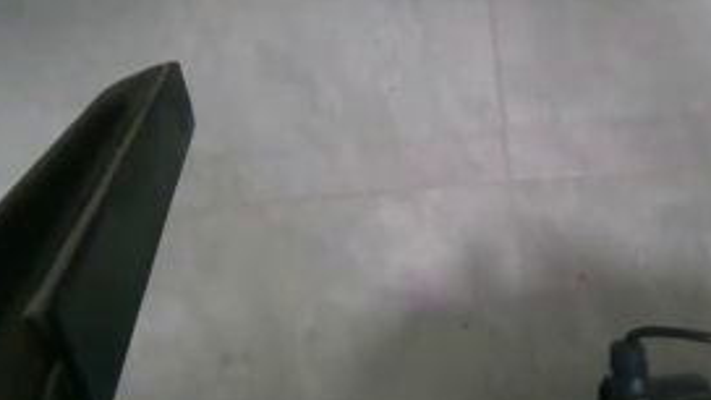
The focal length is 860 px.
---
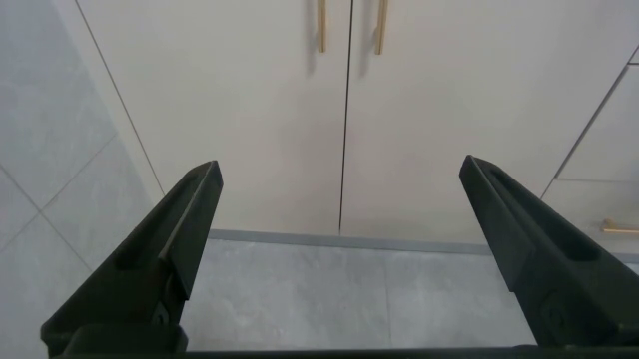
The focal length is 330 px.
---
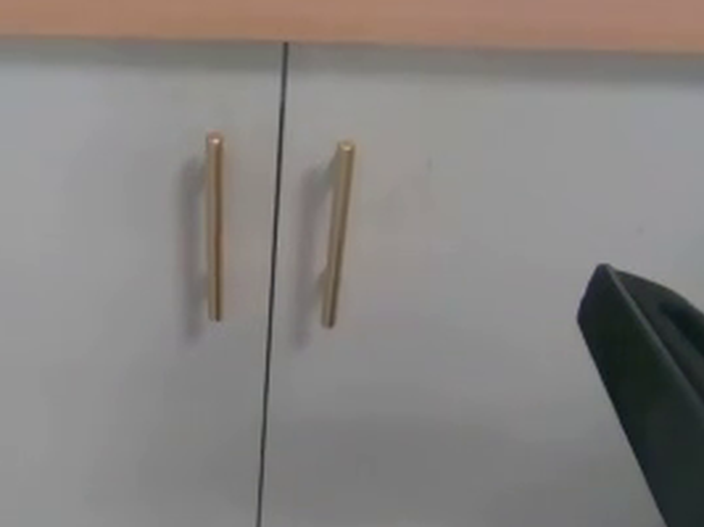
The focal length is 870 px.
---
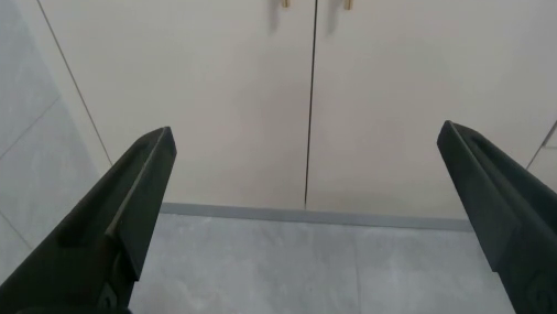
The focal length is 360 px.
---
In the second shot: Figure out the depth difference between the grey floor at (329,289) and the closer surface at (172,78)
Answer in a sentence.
Relative to the camera, the grey floor at (329,289) is deeper than the surface at (172,78) by 251 mm.
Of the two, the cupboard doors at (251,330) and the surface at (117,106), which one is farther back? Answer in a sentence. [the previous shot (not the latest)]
Of the pair the cupboard doors at (251,330) and the surface at (117,106), the one farther out is the cupboard doors at (251,330).
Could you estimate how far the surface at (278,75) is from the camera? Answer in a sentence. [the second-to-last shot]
Measured from the camera, the surface at (278,75) is 514 mm away.
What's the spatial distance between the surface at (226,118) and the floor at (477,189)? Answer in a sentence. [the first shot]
The estimated distance from the floor at (477,189) to the surface at (226,118) is 235 mm.
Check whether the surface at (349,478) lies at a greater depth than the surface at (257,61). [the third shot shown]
Yes
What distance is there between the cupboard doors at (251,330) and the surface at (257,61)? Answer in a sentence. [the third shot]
Taking depth into account, the cupboard doors at (251,330) and the surface at (257,61) are 212 mm apart.
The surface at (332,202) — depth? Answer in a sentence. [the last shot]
Seen from the camera, the surface at (332,202) lies at a depth of 736 mm.
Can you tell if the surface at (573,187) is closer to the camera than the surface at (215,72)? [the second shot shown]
No
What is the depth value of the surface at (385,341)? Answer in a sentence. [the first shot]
The surface at (385,341) lies at roughly 741 mm from the camera.
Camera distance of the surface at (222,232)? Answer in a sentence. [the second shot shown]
The surface at (222,232) has a depth from the camera of 866 mm.
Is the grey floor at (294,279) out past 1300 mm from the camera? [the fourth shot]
No
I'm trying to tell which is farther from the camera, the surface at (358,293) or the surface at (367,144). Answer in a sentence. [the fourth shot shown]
Of the two, the surface at (358,293) and the surface at (367,144), the farther is the surface at (358,293).
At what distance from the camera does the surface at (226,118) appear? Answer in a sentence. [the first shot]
From the lens, the surface at (226,118) is about 770 mm away.
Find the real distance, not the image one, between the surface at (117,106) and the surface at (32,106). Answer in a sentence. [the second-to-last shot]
The estimated distance from the surface at (32,106) to the surface at (117,106) is 53 mm.
